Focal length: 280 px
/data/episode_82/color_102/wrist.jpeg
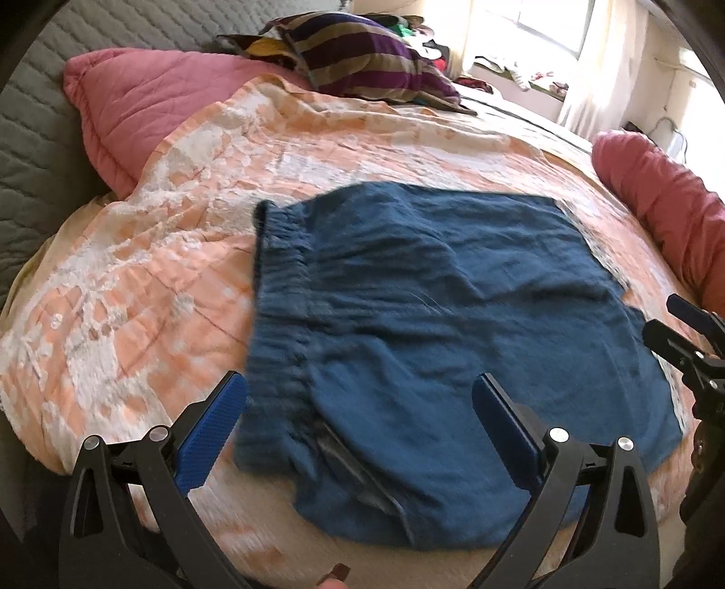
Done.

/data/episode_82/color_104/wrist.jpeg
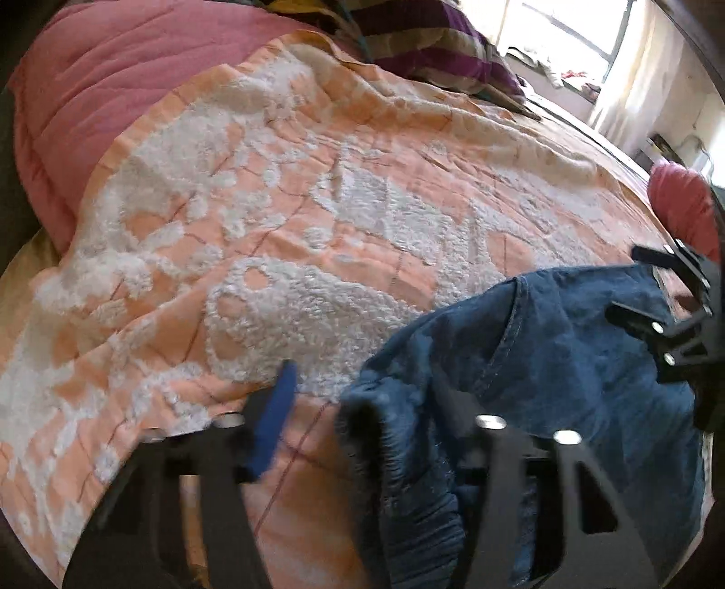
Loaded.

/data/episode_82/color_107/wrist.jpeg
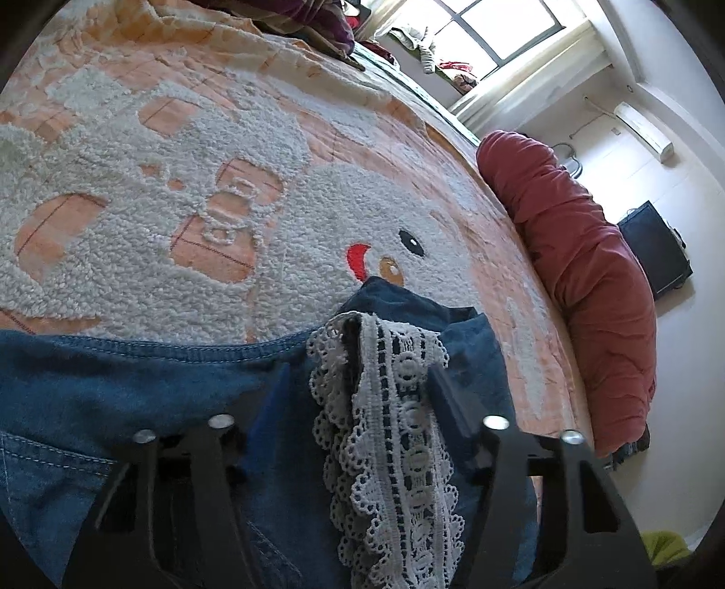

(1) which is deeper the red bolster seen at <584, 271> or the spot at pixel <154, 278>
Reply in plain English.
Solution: The farther one is the red bolster seen at <584, 271>.
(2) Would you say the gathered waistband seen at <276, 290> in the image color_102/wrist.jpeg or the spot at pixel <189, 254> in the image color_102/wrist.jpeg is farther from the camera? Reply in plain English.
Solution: The spot at pixel <189, 254> in the image color_102/wrist.jpeg, it's more distant.
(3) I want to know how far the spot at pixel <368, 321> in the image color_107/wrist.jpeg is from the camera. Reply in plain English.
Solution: Roughly 10.8cm.
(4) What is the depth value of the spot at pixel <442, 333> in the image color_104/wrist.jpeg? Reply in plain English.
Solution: The depth is 12.6cm.
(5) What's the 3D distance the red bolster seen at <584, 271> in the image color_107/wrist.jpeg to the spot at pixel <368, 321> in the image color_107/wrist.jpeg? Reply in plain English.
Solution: Looks like 71.4cm.
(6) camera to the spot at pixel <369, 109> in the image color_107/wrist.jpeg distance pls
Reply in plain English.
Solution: It's roughly 37.8cm from the lens.
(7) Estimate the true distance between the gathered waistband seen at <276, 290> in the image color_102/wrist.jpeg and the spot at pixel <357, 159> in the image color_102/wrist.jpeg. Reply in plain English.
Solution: approx 27.3cm
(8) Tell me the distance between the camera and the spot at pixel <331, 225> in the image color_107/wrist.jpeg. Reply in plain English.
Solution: Approximately 19.5cm.
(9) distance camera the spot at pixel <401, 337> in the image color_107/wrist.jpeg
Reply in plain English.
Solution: Roughly 11.1cm from the viewpoint.
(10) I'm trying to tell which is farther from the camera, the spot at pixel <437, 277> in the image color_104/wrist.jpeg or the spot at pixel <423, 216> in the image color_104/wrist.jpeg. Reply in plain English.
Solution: The spot at pixel <423, 216> in the image color_104/wrist.jpeg lies farther out.
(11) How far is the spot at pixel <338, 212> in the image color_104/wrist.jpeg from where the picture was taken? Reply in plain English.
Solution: Depth: 18.3cm.
